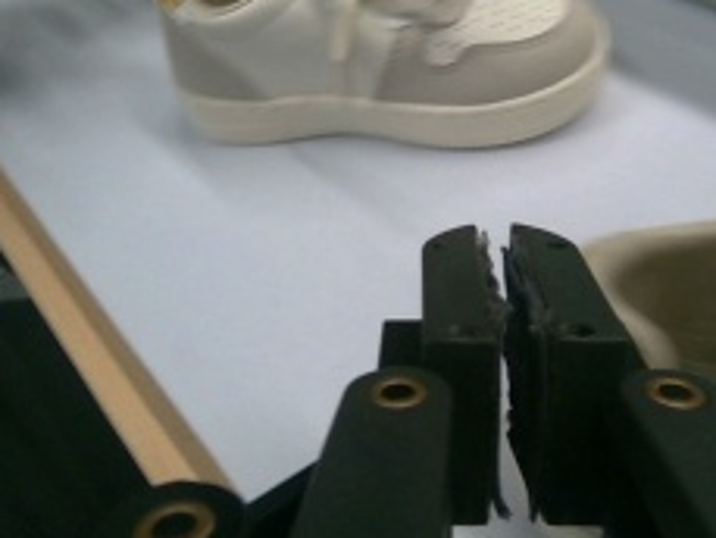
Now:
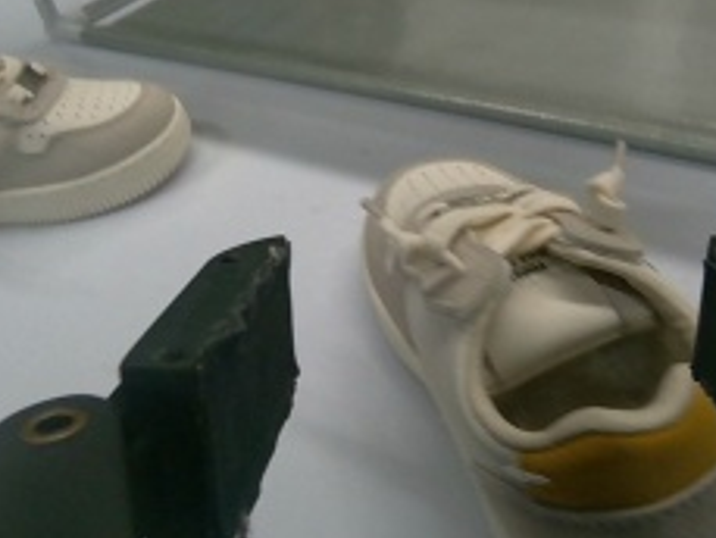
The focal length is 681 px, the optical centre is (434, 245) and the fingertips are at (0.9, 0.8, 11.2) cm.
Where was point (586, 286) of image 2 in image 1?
out of view
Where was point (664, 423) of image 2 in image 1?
out of view
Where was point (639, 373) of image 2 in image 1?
out of view
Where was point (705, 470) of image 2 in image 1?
out of view
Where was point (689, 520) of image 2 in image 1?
out of view
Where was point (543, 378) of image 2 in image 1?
out of view
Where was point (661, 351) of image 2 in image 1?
out of view
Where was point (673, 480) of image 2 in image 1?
out of view
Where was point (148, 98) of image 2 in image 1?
[577, 15]
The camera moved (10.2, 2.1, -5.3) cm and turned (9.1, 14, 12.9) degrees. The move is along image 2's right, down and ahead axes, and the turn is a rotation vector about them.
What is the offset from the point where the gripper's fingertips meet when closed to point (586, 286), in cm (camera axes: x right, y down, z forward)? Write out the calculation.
Same point in image 1: out of view, so can't triangulate
Depth by eye: about 16.3 cm
Right of the camera = (x - centre x) * depth / focal length = (586 - 434) * 16.3 / 681 = 3.6 cm
Down from the camera = (y - centre y) * depth / focal length = (286 - 245) * 16.3 / 681 = 1.0 cm
From the fingertips = (right, down, depth) - fingertips = (3.6, 1.0, 16.3) - (0.9, 0.8, 11.2) = (2.7, 0.2, 5.1) cm
If I closed now, would that point be between the fingertips? no
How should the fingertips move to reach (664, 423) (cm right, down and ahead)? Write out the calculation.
Same point in image 1: out of view, so can't triangulate
Depth by eye: about 12.2 cm
Right of the camera = (x - centre x) * depth / focal length = (664 - 434) * 12.2 / 681 = 4.1 cm
Down from the camera = (y - centre y) * depth / focal length = (423 - 245) * 12.2 / 681 = 3.2 cm
From the fingertips = (right, down, depth) - fingertips = (4.1, 3.2, 12.2) - (0.9, 0.8, 11.2) = (3.2, 2.4, 1.0) cm
If I closed now, would that point be between the fingertips? no
